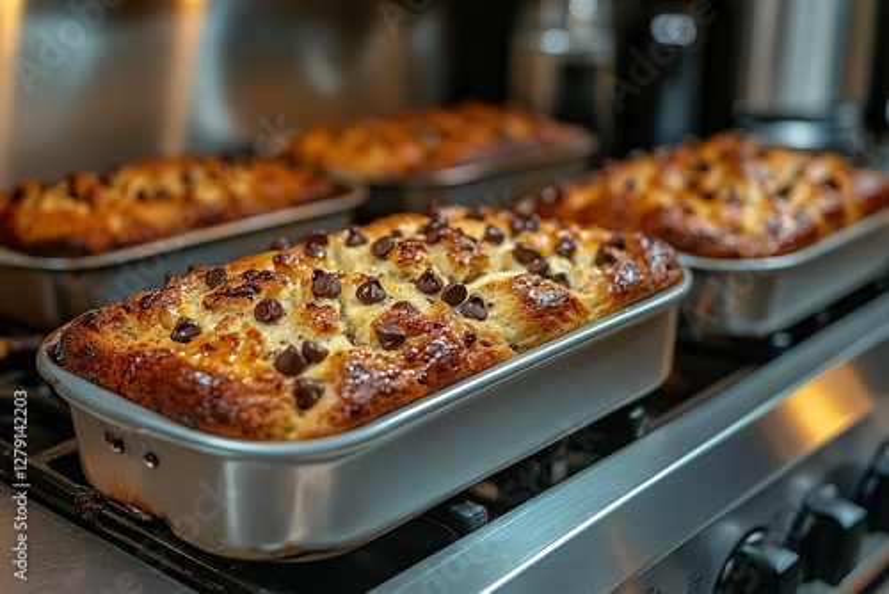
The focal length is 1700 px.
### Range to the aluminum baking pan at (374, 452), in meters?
Approximately 0.565 meters.

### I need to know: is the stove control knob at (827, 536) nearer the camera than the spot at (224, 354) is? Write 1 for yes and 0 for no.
0

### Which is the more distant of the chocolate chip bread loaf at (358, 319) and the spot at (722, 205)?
The spot at (722, 205).

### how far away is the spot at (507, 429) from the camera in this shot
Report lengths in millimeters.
Approximately 622 millimeters.

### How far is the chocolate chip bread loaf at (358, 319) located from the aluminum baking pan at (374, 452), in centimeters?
Approximately 7.4 centimeters.

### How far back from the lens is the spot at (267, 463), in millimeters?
Approximately 544 millimeters.

